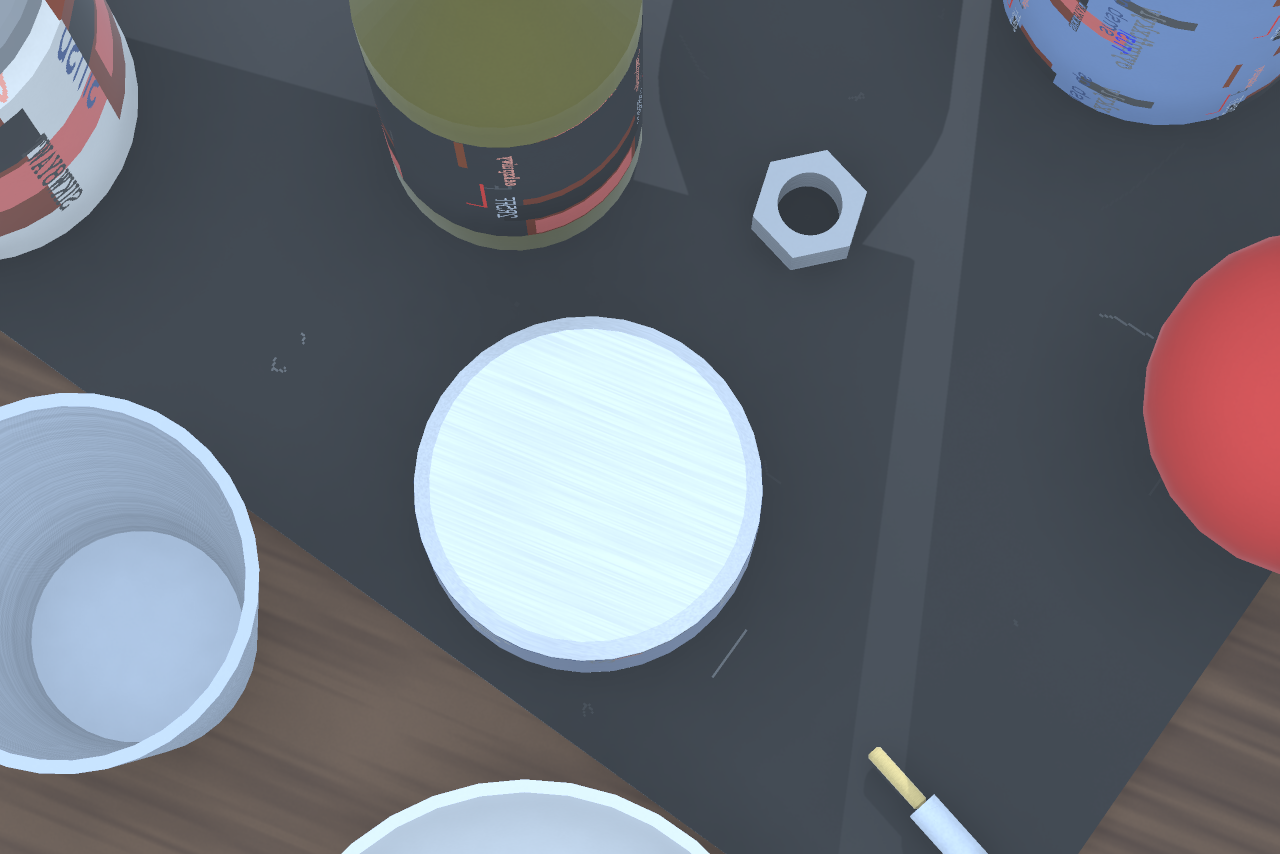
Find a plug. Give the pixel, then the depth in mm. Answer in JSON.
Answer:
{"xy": [928, 811], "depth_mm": 783}

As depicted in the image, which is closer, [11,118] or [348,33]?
[11,118]

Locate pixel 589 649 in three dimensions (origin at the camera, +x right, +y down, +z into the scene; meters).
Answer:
(-0.012, 0.053, 0.765)

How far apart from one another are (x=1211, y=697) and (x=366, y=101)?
0.26 m

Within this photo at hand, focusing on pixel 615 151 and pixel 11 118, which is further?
pixel 615 151

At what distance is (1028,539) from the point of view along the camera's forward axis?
80.4 centimetres

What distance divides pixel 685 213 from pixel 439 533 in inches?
4.44

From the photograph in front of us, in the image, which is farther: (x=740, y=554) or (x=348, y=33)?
(x=348, y=33)

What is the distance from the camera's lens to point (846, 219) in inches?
31.70

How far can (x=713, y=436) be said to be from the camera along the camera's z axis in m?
0.77

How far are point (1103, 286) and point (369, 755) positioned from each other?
0.22 meters

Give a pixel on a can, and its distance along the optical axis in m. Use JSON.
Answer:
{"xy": [588, 493], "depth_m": 0.771}

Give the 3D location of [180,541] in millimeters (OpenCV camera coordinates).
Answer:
(-116, 29, 802)

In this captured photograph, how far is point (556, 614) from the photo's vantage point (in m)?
0.77

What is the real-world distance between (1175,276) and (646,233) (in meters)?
0.14

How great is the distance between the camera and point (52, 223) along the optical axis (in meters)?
0.80

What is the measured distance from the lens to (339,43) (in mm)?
828

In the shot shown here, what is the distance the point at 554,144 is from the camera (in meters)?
0.73

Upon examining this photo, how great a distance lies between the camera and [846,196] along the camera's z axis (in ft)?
2.65
